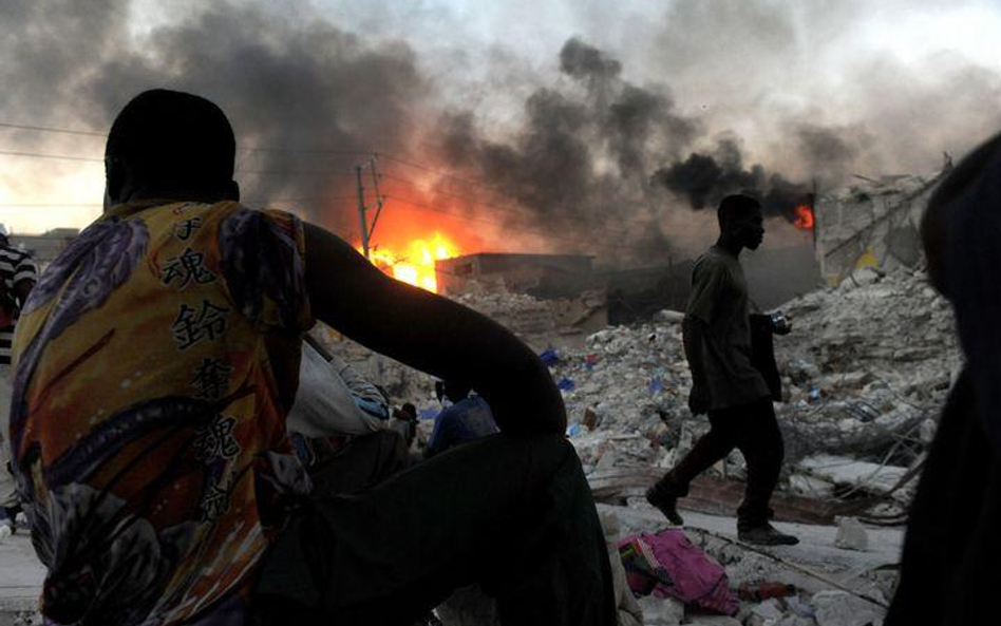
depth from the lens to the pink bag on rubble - 14.6 ft.
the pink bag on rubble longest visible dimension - 1.7 ft.
